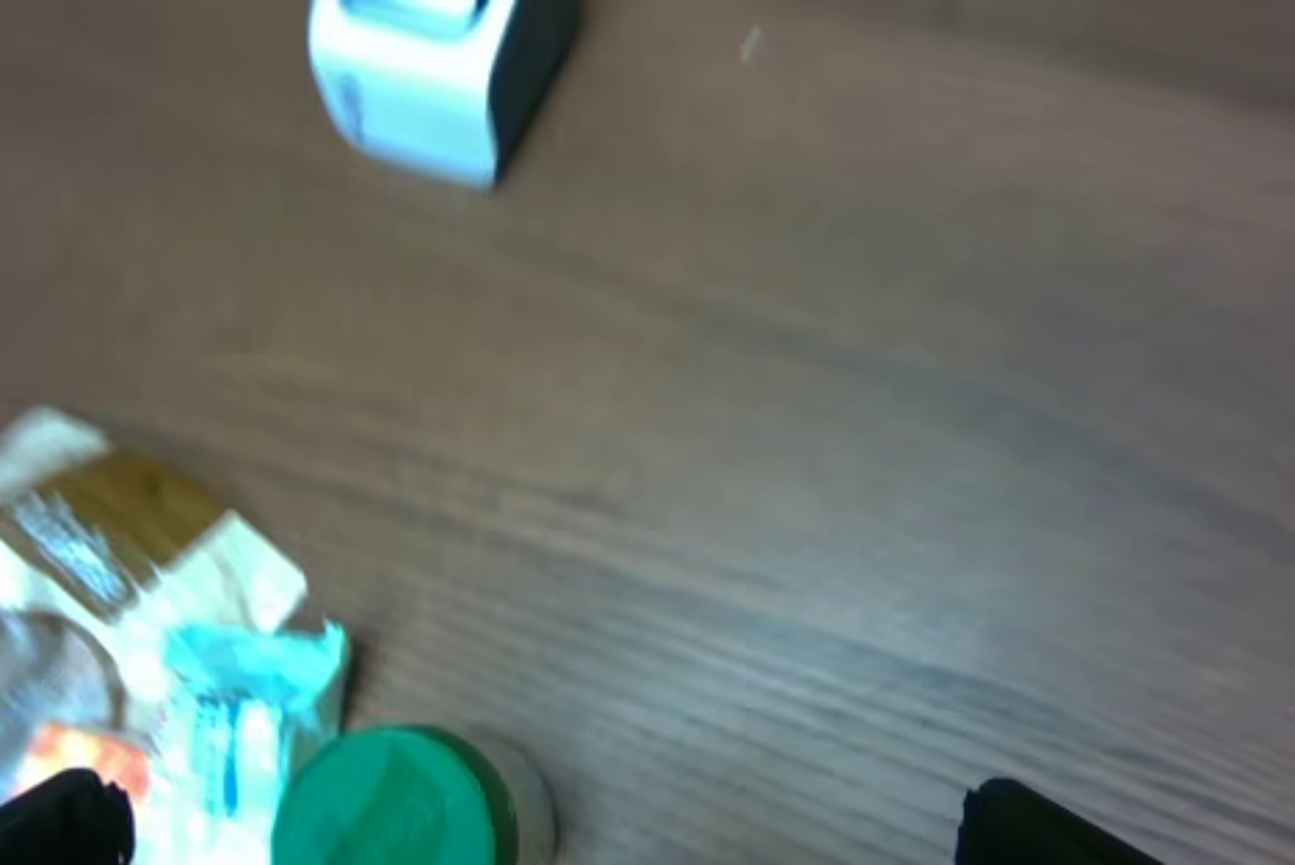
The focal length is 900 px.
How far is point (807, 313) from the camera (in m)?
0.354
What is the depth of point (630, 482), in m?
0.347
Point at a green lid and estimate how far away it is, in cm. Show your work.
Position in the image: (393, 827)
Endpoints: (274, 851), (514, 851)
Span in pixels = 514 - 274 = 240 px
Actual span ~ 6.7 cm
Depth = focal length * actual span / span in pixels = 900 * 6.7 / 240 = 25.1 cm
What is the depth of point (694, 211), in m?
0.377
